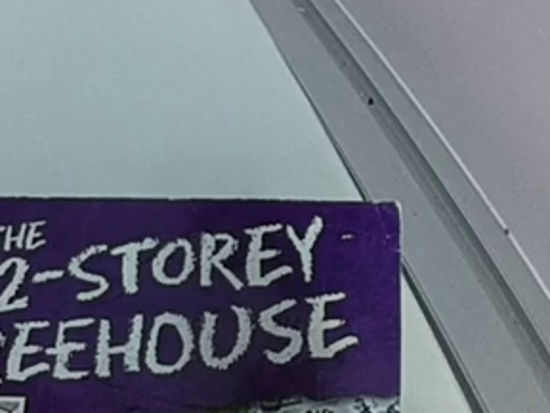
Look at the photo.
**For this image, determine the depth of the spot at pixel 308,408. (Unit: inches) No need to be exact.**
It's 6 in away.

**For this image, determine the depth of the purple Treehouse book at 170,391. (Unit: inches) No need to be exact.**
It's 6 in away.

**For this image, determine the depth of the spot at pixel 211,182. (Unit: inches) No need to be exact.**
It's 9 in away.

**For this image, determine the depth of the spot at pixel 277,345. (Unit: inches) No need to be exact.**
It's 6 in away.

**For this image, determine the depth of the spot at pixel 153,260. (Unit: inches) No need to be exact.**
It's 7 in away.

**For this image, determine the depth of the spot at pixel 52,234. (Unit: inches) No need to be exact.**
It's 7 in away.

